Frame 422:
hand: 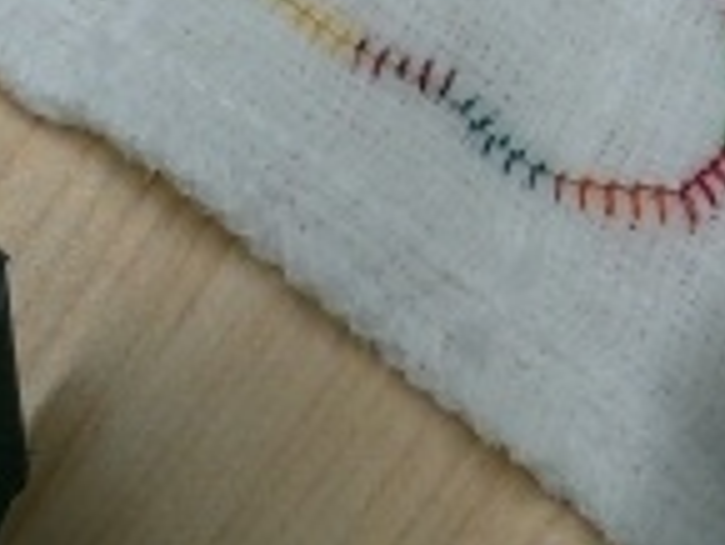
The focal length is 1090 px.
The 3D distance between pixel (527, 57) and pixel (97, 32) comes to 47mm.
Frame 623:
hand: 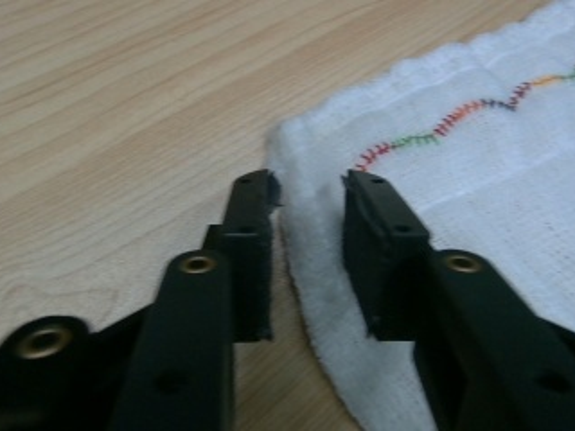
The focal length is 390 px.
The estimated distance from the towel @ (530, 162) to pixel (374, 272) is 79mm.
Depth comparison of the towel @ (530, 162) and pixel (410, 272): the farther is the towel @ (530, 162).
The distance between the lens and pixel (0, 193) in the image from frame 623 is 112mm.
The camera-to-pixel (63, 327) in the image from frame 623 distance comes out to 61mm.
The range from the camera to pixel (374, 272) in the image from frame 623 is 80mm.
